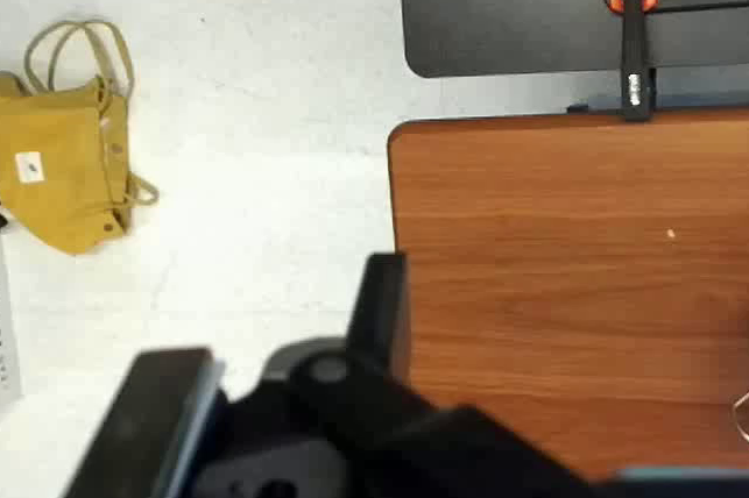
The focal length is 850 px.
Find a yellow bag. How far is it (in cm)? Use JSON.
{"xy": [47, 135], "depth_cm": 150.3}
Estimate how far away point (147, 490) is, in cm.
8.9
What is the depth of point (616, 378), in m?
0.597
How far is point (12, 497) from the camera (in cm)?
178.4
